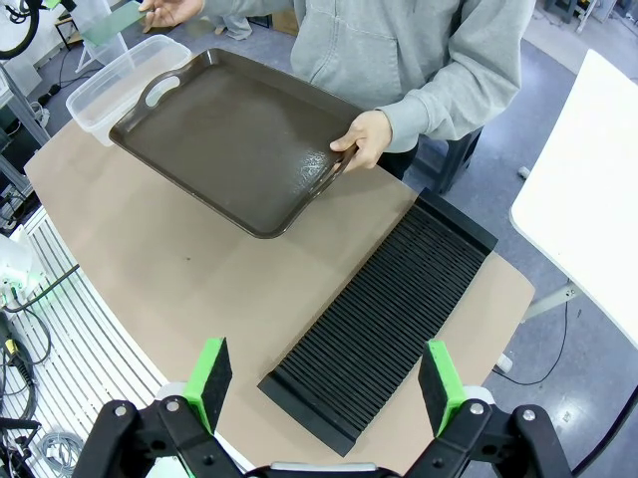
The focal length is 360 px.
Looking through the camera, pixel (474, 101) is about 553 mm away.
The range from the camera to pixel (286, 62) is 2094 mm.
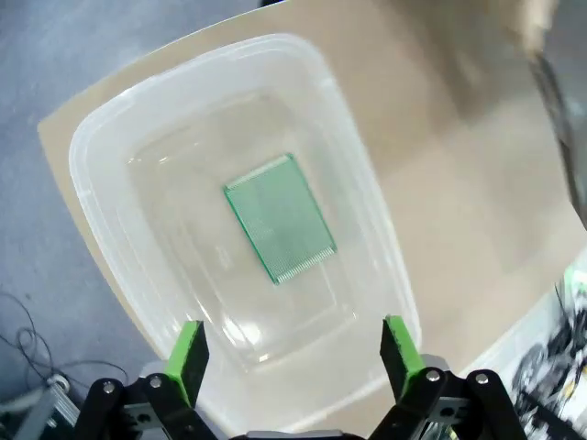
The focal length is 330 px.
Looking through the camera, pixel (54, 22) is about 882 mm away.
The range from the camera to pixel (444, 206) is 396 mm.
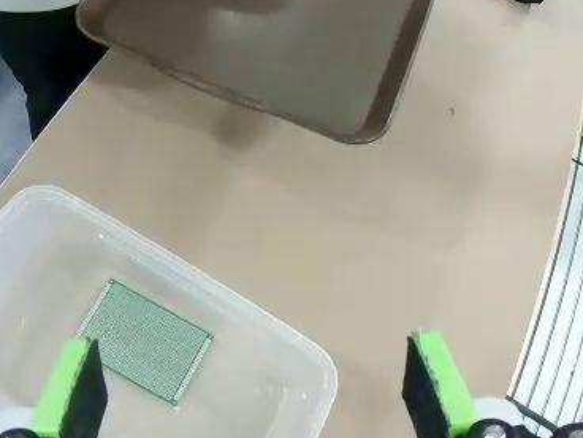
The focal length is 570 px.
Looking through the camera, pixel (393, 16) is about 524 mm away.
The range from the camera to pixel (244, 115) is 645 mm.
